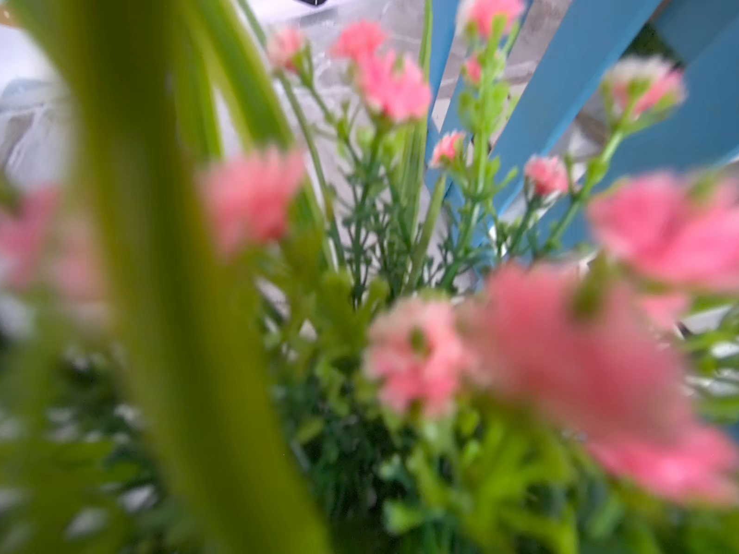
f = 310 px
estimated depth of pixel column 173, row 521: 6.2 cm.
estimated depth of pixel column 212, row 516: 5.7 cm.
estimated depth of pixel column 186, row 529: 6.0 cm.
estimated depth of pixel column 181, row 483: 5.8 cm.
